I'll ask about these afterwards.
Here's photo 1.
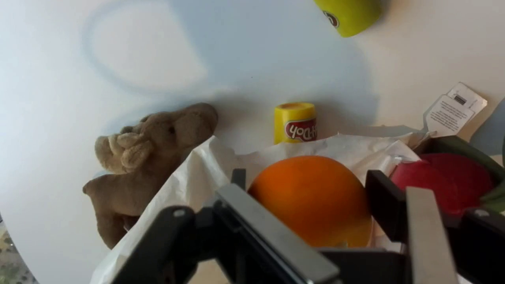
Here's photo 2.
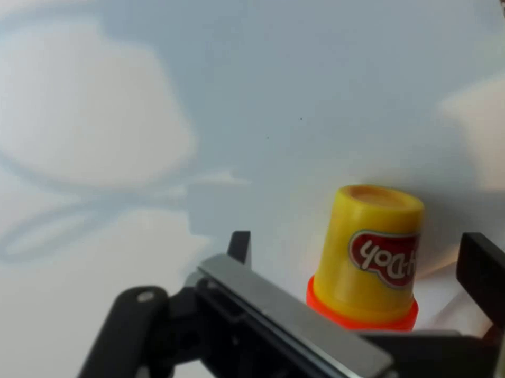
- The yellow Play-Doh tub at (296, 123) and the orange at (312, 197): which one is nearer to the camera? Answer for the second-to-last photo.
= orange
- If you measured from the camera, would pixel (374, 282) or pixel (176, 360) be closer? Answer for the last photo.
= pixel (176, 360)
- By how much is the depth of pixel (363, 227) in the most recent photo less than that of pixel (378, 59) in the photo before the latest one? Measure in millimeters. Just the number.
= 111
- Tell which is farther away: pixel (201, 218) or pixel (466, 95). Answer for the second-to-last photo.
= pixel (466, 95)
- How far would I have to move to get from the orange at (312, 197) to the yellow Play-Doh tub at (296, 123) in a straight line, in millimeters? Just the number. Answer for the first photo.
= 131
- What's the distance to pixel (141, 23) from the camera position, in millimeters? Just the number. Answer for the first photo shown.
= 269
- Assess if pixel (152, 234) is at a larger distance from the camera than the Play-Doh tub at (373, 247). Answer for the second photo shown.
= yes
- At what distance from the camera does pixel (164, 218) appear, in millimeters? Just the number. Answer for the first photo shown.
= 105
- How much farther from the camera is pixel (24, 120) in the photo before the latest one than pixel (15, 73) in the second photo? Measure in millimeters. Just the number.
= 136
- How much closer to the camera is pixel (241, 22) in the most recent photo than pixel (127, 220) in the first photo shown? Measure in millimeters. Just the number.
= 160
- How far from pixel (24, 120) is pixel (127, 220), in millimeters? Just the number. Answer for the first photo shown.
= 160
